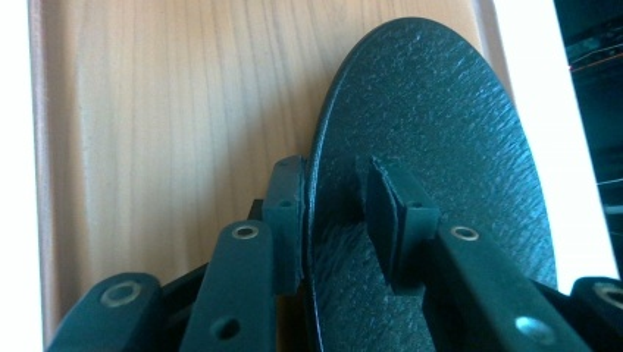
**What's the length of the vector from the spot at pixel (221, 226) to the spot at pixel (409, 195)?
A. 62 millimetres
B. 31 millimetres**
A

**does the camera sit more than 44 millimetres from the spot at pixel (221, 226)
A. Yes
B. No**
A

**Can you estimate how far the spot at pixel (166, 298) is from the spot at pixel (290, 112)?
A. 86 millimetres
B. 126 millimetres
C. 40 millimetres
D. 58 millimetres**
A

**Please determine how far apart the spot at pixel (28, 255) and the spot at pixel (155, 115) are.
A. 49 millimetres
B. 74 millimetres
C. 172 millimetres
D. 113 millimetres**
A

